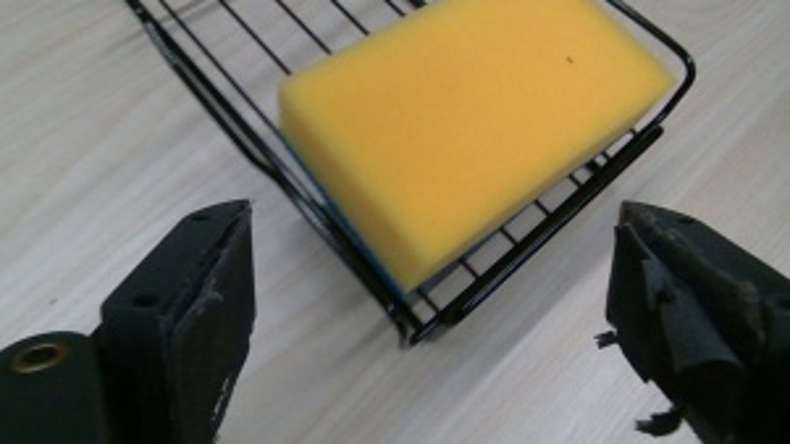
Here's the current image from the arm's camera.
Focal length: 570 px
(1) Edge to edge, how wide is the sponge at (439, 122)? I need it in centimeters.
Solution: 7 centimeters
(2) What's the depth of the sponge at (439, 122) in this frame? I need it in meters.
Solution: 0.17 meters
